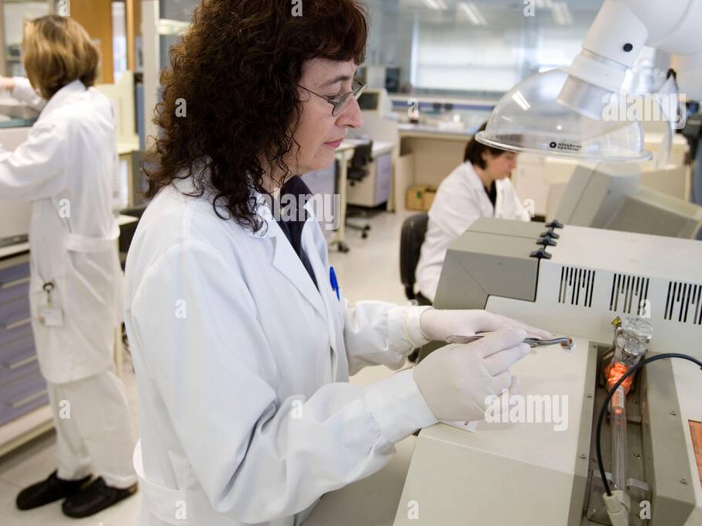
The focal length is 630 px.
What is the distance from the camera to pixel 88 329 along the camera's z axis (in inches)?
75.7

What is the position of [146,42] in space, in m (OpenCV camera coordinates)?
(-1.36, -1.48, 4.05)

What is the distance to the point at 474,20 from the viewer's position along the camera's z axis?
724 centimetres

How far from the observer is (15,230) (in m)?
2.08

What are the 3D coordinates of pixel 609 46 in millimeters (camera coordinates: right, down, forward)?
(383, -324, 963)

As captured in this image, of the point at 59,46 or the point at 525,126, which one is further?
the point at 59,46

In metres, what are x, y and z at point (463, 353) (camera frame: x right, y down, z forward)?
(0.14, 0.12, 0.84)

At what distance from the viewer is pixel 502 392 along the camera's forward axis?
84 cm

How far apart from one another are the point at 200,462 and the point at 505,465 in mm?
377

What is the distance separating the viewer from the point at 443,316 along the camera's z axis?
1.13m

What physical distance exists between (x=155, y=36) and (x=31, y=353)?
258 centimetres

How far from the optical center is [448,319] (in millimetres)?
1119

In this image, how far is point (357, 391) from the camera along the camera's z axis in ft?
2.81

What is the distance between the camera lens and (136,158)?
12.5 feet

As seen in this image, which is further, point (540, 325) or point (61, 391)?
point (61, 391)

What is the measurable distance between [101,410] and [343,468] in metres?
1.48

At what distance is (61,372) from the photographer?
1.91 m

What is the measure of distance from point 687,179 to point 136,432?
2.72 meters

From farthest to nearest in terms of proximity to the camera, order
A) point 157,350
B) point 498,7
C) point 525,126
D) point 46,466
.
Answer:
point 498,7 → point 46,466 → point 525,126 → point 157,350

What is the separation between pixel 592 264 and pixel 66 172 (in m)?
1.49

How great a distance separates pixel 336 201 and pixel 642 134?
4153 millimetres

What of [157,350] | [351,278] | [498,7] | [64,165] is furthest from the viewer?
[498,7]
